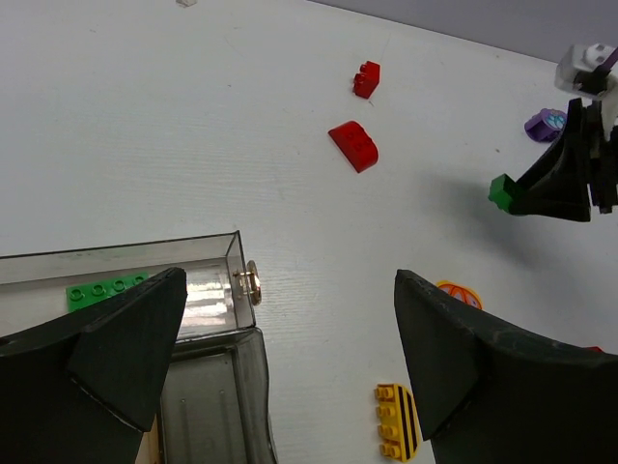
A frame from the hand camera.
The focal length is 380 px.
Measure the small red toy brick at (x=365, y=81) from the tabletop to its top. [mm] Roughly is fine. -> 32 mm.
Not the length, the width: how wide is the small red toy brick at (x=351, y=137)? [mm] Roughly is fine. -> 36 mm.
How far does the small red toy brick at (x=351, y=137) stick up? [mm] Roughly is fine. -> 20 mm.
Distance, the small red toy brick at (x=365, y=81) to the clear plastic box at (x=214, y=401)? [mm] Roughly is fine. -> 403 mm.
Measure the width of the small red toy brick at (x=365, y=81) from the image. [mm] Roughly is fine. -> 30 mm.
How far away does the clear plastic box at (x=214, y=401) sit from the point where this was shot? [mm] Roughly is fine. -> 317 mm.
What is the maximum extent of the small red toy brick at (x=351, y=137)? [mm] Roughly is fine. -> 60 mm.
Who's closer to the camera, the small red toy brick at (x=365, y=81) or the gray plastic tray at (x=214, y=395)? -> The gray plastic tray.
